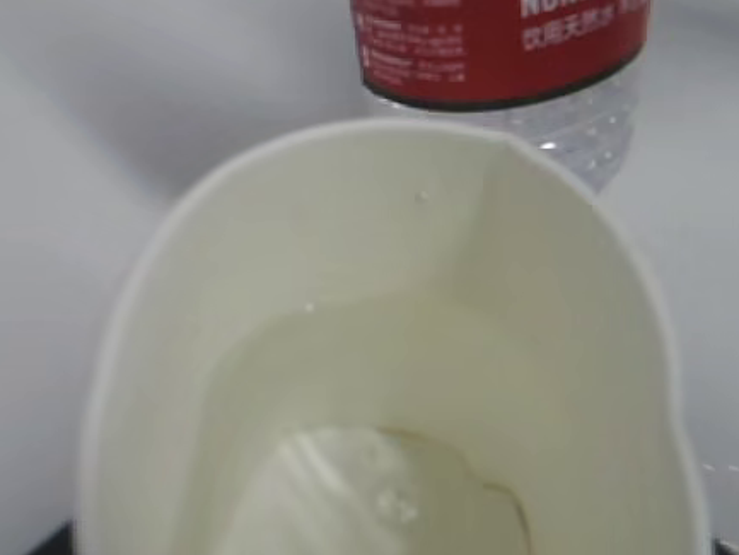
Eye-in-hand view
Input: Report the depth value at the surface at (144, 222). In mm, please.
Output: 285 mm
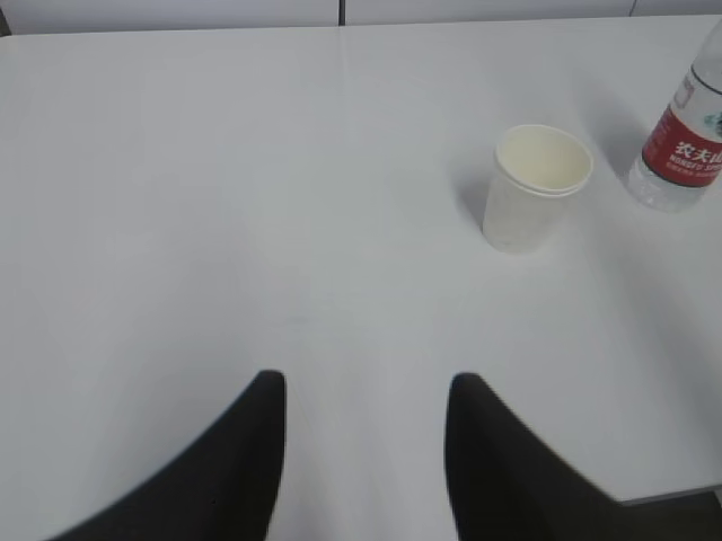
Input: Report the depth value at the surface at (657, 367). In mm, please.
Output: 401 mm
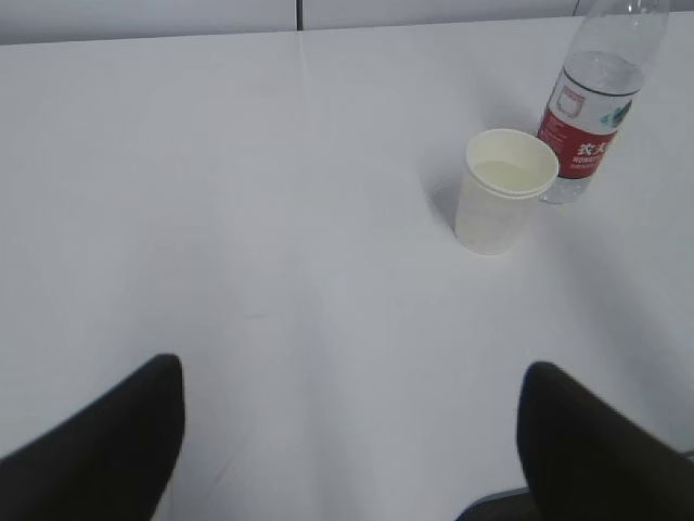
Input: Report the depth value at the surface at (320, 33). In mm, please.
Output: 688 mm
